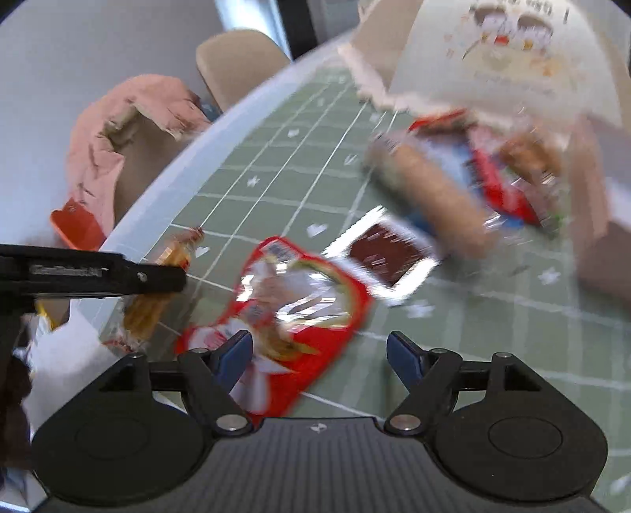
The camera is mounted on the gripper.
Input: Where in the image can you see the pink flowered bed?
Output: Can't see any pink flowered bed
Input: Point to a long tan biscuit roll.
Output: (429, 197)
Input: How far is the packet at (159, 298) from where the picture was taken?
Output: 16.8 cm
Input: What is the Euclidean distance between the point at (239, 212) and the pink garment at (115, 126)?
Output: 73.8 cm
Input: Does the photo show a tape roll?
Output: No
